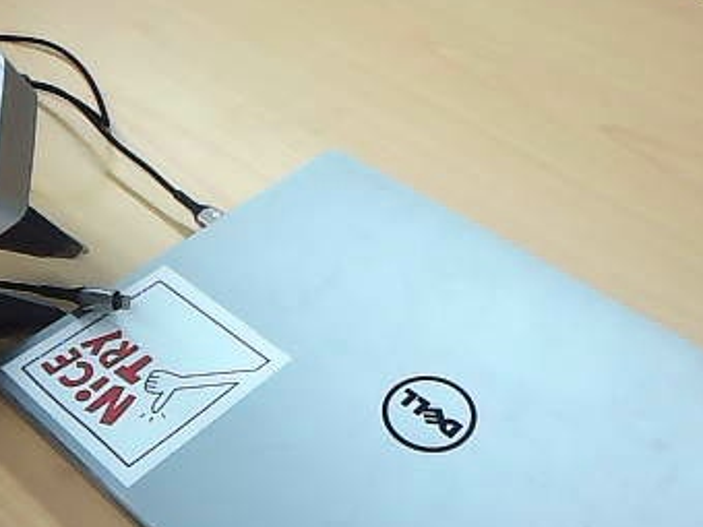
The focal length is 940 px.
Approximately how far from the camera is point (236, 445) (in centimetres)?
38.9

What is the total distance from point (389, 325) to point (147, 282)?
0.393ft

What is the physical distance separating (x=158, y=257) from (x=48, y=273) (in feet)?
0.206

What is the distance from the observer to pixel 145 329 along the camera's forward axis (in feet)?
1.428

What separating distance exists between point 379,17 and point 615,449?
0.419 meters

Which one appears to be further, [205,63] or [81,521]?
[205,63]

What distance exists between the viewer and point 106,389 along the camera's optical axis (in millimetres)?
409

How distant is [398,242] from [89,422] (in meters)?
0.176

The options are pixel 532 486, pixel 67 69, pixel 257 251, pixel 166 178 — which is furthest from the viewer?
pixel 67 69

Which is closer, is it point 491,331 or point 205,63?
point 491,331

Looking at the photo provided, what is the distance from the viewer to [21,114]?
1.163ft

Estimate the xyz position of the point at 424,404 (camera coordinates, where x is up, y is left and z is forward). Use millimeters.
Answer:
(-60, -32, 406)

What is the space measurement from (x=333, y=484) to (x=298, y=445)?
0.024 meters

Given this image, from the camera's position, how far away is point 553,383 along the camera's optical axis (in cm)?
41.6

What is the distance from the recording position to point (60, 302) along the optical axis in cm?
46.6

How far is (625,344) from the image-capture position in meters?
0.435

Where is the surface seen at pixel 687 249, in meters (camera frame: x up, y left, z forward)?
(0.008, -0.185, 0.516)

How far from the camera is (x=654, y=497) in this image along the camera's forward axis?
375 mm

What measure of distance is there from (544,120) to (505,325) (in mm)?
213

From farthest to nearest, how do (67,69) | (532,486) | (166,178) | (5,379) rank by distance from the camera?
(67,69) → (166,178) → (5,379) → (532,486)

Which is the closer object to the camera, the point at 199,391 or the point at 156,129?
the point at 199,391

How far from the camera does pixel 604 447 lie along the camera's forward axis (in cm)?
39.2

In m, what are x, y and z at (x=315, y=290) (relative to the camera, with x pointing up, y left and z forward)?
(-0.013, 0.018, 0.456)
